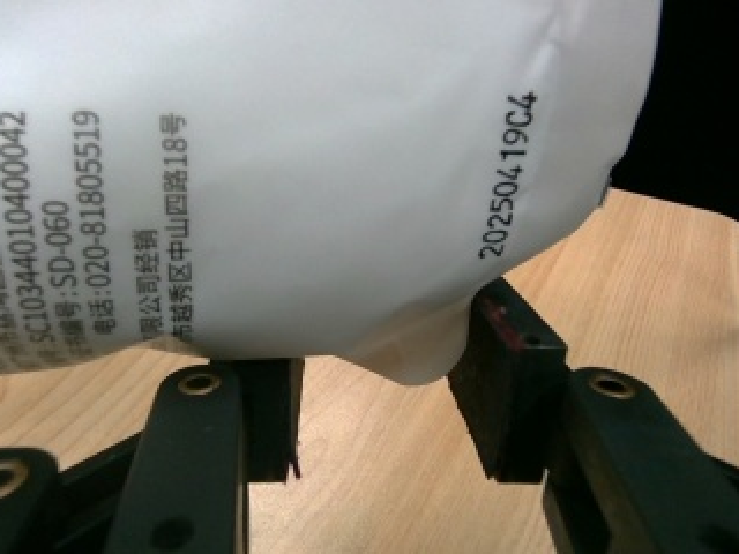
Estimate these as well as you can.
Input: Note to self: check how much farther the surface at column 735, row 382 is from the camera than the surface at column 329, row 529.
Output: 64 millimetres
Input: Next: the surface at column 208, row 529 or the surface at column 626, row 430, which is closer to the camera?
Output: the surface at column 208, row 529
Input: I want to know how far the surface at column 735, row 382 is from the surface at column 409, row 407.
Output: 140 millimetres
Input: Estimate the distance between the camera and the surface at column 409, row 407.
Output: 202 millimetres
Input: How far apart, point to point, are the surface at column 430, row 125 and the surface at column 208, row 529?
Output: 46 millimetres
